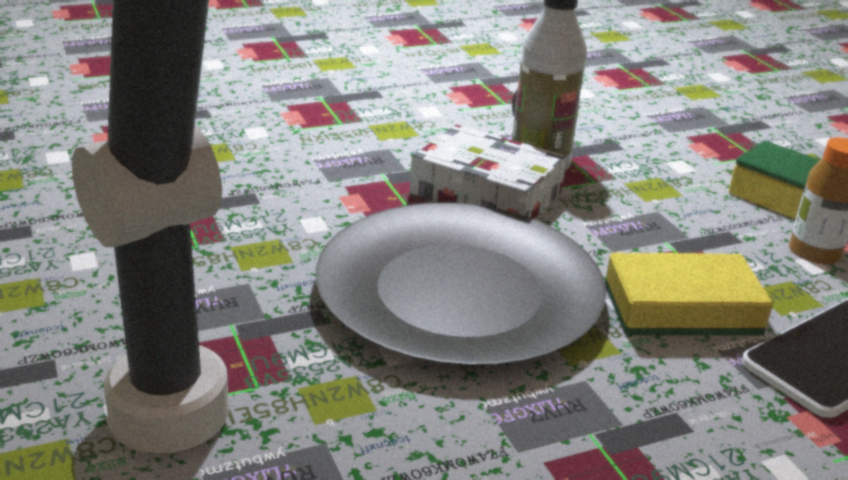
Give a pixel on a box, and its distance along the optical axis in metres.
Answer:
[487, 172], 0.848 metres

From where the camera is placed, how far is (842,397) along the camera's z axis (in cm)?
66.5

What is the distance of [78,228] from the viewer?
80.7cm

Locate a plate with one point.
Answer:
[460,283]

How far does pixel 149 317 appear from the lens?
0.56 meters

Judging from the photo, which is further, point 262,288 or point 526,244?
point 526,244

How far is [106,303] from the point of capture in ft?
2.37

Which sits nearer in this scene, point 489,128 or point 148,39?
point 148,39

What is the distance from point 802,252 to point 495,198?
0.838 ft

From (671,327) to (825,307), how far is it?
5.44 inches

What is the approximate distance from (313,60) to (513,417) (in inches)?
24.46

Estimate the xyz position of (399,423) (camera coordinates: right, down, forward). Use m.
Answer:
(-0.015, 0.115, 0.631)

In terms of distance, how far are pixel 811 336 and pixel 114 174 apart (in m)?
0.49

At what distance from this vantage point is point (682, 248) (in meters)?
0.83

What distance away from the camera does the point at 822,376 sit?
68.3 centimetres

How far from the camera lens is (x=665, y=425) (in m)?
0.64

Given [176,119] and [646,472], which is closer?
[176,119]

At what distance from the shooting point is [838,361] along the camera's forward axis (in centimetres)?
69.9

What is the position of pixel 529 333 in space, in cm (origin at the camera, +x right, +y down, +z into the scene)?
(7.4, 6.5, 70.3)
